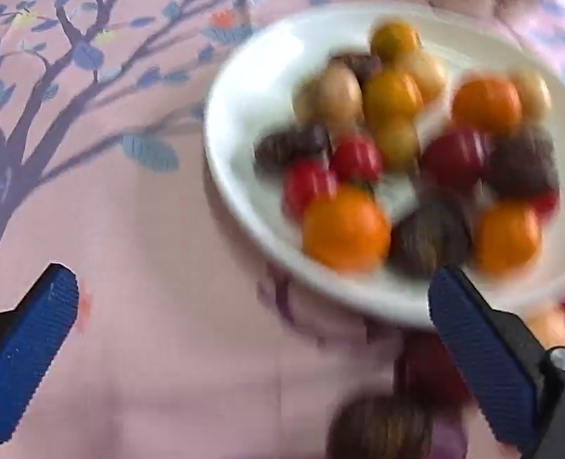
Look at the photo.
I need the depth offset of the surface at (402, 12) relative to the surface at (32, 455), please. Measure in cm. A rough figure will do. 15
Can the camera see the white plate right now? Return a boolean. True
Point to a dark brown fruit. (378, 438)
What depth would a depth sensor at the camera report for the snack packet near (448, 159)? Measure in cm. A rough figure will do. Not in view
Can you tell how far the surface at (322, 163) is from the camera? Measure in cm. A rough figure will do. 22
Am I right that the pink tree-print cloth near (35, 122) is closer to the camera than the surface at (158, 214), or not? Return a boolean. False
